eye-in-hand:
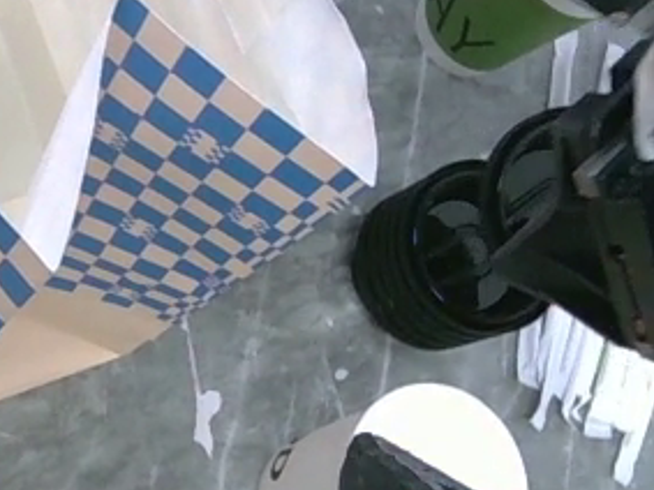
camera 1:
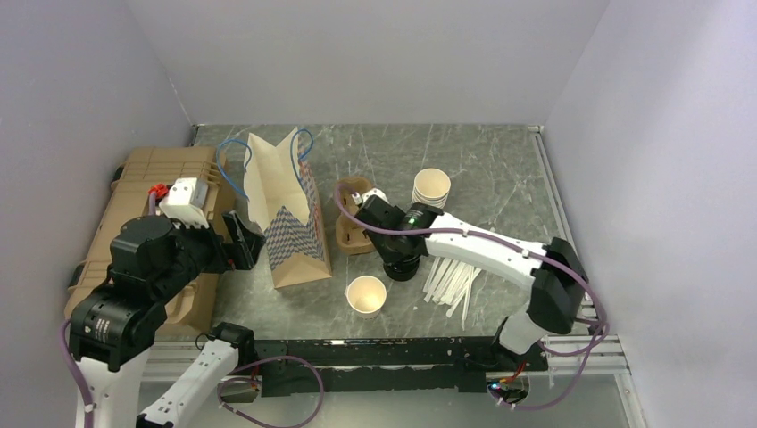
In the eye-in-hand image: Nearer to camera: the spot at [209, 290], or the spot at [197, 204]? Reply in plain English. The spot at [197, 204] is closest.
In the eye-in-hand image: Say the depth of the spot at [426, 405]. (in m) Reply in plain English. 0.440 m from the camera.
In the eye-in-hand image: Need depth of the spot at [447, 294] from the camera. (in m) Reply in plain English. Somewhere near 0.521 m.
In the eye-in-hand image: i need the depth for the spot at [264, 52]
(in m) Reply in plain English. Around 0.248 m.
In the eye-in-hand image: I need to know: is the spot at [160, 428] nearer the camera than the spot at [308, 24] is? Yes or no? no
